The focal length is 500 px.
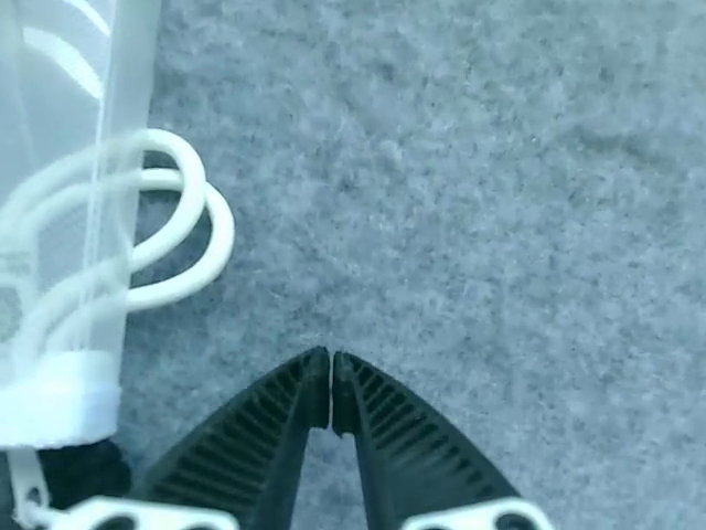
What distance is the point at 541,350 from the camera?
147mm

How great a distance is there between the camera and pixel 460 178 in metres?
0.15

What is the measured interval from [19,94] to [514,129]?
5.53 inches

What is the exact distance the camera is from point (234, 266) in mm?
139

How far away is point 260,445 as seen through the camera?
0.09 meters

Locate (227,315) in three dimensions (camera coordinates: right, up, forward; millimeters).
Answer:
(-38, -14, 137)

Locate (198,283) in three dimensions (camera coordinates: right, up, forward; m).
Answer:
(-0.043, -0.005, 0.127)

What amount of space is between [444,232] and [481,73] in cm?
5.3

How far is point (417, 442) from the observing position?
0.09 metres

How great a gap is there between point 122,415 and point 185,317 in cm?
3.0

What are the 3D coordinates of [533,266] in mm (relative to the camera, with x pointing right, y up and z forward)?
(50, 0, 151)

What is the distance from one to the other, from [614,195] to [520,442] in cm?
8.1

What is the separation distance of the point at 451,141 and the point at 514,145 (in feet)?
0.07

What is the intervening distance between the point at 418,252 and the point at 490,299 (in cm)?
2.6

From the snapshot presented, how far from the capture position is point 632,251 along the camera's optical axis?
0.15 m

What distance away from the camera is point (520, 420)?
14.4cm

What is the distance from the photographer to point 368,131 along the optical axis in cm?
14.9

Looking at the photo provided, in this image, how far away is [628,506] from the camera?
0.475ft
